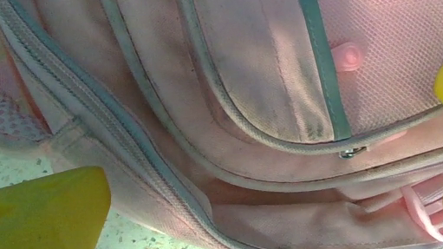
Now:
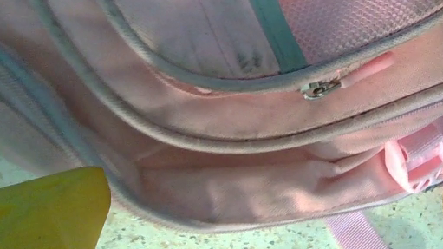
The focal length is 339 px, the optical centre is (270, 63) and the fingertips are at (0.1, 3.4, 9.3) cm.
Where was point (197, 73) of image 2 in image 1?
[274, 137]
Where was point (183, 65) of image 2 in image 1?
[266, 130]
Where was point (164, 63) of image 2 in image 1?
[251, 128]
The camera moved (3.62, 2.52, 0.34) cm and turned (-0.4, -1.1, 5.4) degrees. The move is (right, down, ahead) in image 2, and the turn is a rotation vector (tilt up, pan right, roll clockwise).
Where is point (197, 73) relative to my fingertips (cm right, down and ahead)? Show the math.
In image 1: (274, 137)
Lens distortion: small
With the camera's turn undone = (274, 137) rotated by (0.4, 1.1, -5.4) degrees = (287, 134)
Parallax in x = 287 - 197 = 90 px
Pixels from centre = 287 - 270 = 17 px
Depth = (focal length * move right - pixels from centre * move ahead) / parallax = (339 * 3.62 - 17 * 0.34) / 90 = (1227.18 - 5.78) / 90 = 1221.4 / 90 = 13.6 cm
Right of the camera = (x - centre x) * depth / focal length = (197 - 270) * 13.6 / 339 = -2.9 cm
Down from the camera = (y - centre y) * depth / focal length = (73 - 63) * 13.6 / 339 = 0.4 cm
From the fingertips = (right, down, depth) - fingertips = (-2.9, 0.4, 13.6) - (0.1, 3.4, 9.3) = (-3.0, -3.0, 4.3) cm
If I closed now, would that point be between the fingertips? no
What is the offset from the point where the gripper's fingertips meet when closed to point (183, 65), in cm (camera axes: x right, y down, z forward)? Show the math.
In image 1: (266, 130)
Lens distortion: small
With the camera's turn undone = (266, 130) rotated by (0.4, 1.1, -5.4) degrees = (279, 127)
Parallax in x = 279 - 183 = 96 px
Pixels from centre = 279 - 270 = 9 px
Depth = (focal length * move right - pixels from centre * move ahead) / parallax = (339 * 3.62 - 9 * 0.34) / 96 = (1227.18 - 3.06) / 96 = 1224.12 / 96 = 12.8 cm
Right of the camera = (x - centre x) * depth / focal length = (183 - 270) * 12.8 / 339 = -3.3 cm
Down from the camera = (y - centre y) * depth / focal length = (65 - 63) * 12.8 / 339 = 0.1 cm
From the fingertips = (right, down, depth) - fingertips = (-3.3, 0.1, 12.8) - (0.1, 3.4, 9.3) = (-3.4, -3.3, 3.5) cm
If I closed now, would that point be between the fingertips? no
